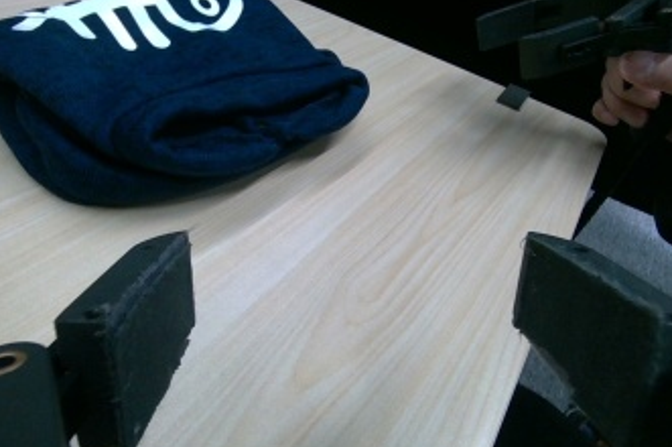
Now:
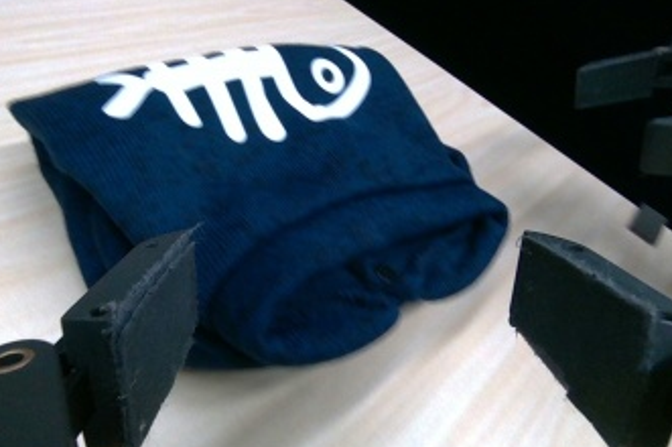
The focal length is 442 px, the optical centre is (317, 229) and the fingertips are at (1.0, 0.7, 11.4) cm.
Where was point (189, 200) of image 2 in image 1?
[89, 78]
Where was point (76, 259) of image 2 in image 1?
[15, 156]
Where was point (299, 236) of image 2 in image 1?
[181, 93]
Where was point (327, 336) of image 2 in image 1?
[211, 151]
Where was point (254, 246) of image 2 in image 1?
[144, 100]
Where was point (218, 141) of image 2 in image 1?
[113, 50]
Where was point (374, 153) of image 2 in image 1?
[245, 46]
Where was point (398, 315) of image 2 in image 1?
[283, 158]
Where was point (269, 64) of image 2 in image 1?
out of view
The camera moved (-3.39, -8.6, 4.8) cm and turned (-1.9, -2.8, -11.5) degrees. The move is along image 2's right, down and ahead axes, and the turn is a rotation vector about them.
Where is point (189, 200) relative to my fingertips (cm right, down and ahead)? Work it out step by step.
In image 1: (89, 78)
Lens distortion: small
Corrected for the turn = (89, 78) rotated by (1.9, 2.8, 11.5) degrees = (148, 25)
Disparity in y = 25 - 200 = -175 px
Pixels from centre = 25 - 229 = -204 px
Depth = (focal length * move down - pixels from centre * move ahead) / disparity = (442 * (-8.6) - (-204) * 4.8) / (-175) = (-3801.2 - (-979.2)) / (-175) = -2822 / (-175) = 16.1 cm
Right of the camera = (x - centre x) * depth / focal length = (189 - 317) * 16.1 / 442 = -4.7 cm
Down from the camera = (y - centre y) * depth / focal length = (200 - 229) * 16.1 / 442 = -1.1 cm
From the fingertips = (right, down, depth) - fingertips = (-4.7, -1.1, 16.1) - (1.0, 0.7, 11.4) = (-5.7, -1.8, 4.7) cm
Between the fingers? no
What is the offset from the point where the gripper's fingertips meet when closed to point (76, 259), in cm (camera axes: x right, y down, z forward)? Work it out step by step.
In image 1: (15, 156)
Lens distortion: small
Corrected for the turn = (15, 156) rotated by (1.9, 2.8, 11.5) degrees = (65, 88)
Disparity in y = 88 - 259 = -171 px
Pixels from centre = 88 - 229 = -141 px
Depth = (focal length * move down - pixels from centre * move ahead) / disparity = (442 * (-8.6) - (-141) * 4.8) / (-171) = (-3801.2 - (-676.8)) / (-171) = -3124.4 / (-171) = 18.3 cm
Right of the camera = (x - centre x) * depth / focal length = (76 - 317) * 18.3 / 442 = -10.0 cm
Down from the camera = (y - centre y) * depth / focal length = (259 - 229) * 18.3 / 442 = 1.2 cm
From the fingertips = (right, down, depth) - fingertips = (-10.0, 1.2, 18.3) - (1.0, 0.7, 11.4) = (-11.0, 0.5, 6.9) cm
Between the fingers? no
